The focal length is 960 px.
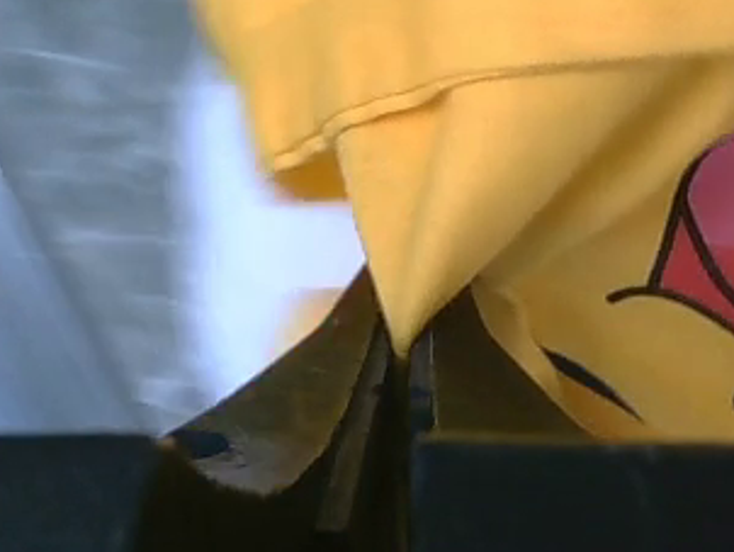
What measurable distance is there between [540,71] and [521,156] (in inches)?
0.46

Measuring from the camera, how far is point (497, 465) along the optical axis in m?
0.03

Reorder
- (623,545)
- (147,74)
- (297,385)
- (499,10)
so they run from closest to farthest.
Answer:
(623,545), (297,385), (499,10), (147,74)

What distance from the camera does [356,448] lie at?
7.6 cm

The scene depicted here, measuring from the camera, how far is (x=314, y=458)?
0.07 m

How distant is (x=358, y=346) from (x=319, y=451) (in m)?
0.03

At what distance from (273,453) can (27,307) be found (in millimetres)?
361

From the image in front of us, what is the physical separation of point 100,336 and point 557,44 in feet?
1.02

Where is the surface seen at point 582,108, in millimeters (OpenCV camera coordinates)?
(28, -22, 122)

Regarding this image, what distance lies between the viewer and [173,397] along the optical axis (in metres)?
0.39

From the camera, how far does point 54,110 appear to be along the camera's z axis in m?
0.37

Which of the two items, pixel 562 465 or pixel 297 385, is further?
pixel 297 385

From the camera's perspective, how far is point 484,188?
0.388 feet

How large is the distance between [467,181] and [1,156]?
0.31 m

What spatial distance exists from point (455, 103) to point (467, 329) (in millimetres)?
32

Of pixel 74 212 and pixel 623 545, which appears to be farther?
pixel 74 212

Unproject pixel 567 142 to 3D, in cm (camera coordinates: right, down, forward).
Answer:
(2.6, -1.7, 12.2)

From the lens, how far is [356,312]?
0.373 ft

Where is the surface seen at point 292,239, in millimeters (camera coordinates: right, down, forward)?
(-25, -13, 339)

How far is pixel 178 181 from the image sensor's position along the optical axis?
35.3cm

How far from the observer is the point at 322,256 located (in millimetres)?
337

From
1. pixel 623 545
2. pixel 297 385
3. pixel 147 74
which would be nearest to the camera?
pixel 623 545

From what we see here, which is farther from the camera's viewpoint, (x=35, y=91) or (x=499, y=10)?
(x=35, y=91)
